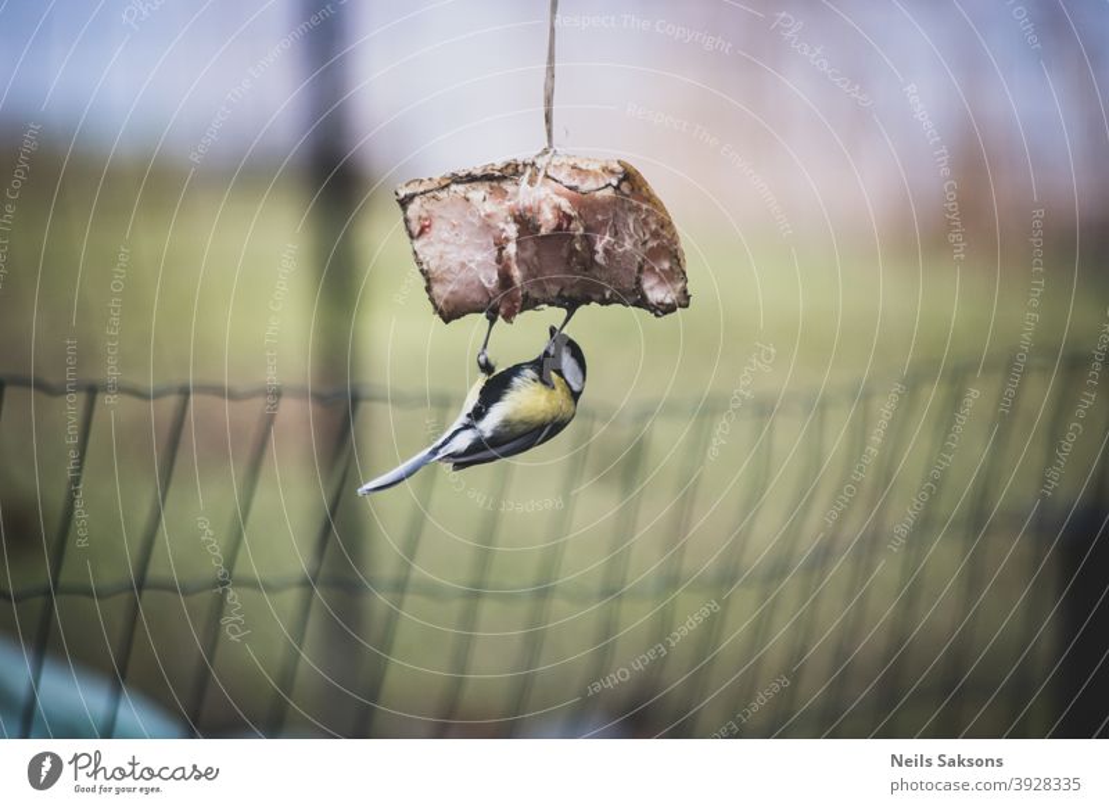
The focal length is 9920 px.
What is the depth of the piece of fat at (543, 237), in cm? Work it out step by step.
Endpoints: (408, 240), (677, 231)
Real size ≈ 14.1 cm
Size in pixels = √((677 − 408)² + (240 − 231)²) = 269 px
Distance from the camera = focal length × real size / size in pixels = 9920 × 14.1 / 269 = 520.0 cm
